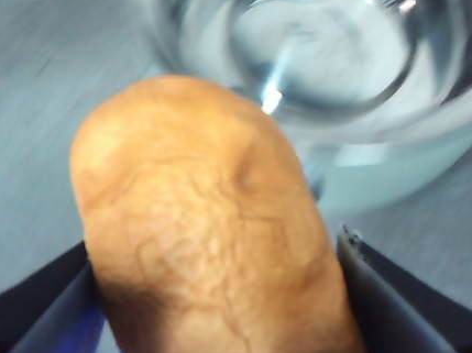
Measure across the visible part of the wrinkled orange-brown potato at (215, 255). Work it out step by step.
Physical size ~ 4.8 cm
Edges: (99, 290), (324, 224)
Apparent size = sqrt((324 - 99)**2 + (290 - 224)**2) = 234 px
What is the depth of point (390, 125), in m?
0.24
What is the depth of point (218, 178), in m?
0.09
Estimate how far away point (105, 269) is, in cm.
9.7
